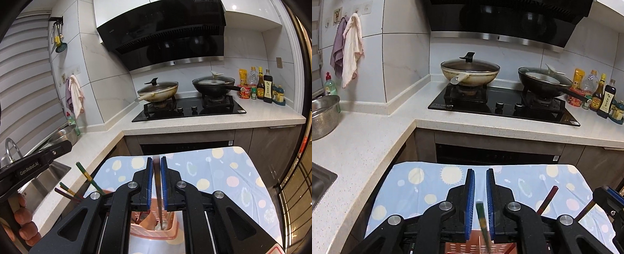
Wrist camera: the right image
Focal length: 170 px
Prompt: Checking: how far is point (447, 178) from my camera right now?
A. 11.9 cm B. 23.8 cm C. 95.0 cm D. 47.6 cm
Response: D

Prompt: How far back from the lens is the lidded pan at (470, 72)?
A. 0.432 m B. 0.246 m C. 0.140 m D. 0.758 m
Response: D

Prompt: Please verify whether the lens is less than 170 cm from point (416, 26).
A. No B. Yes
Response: B

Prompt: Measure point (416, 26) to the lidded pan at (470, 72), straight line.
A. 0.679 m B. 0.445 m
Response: B

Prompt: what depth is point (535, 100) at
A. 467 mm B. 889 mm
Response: B

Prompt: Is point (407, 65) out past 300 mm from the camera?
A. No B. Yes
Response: B

